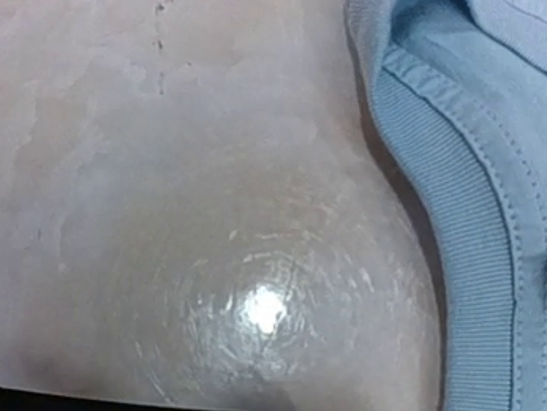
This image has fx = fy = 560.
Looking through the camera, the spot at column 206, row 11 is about 14.6 cm away.
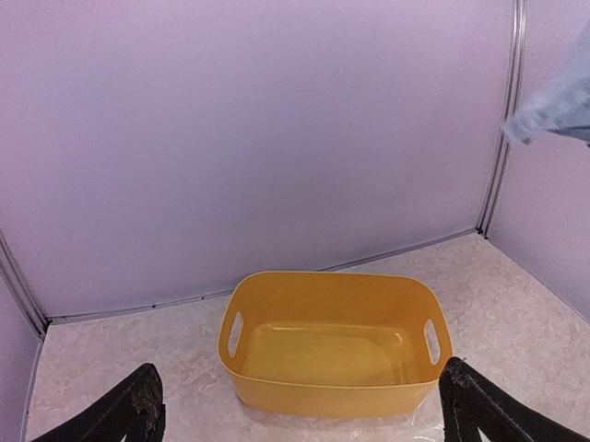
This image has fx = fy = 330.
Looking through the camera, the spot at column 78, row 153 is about 44.6 cm away.
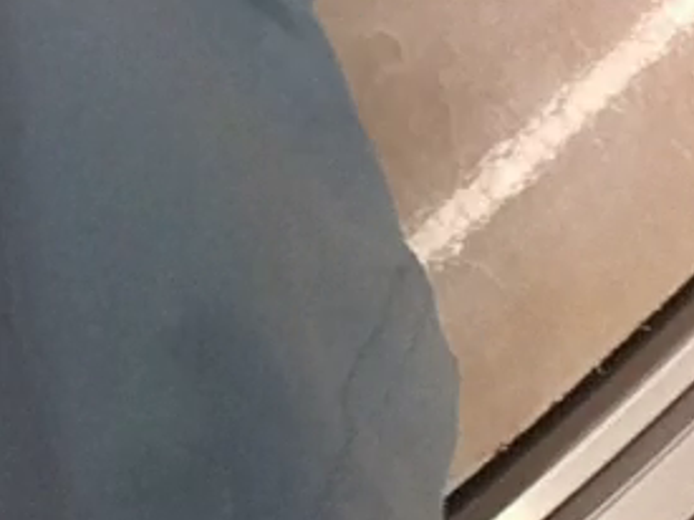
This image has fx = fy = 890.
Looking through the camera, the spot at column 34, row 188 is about 14.7 cm away.
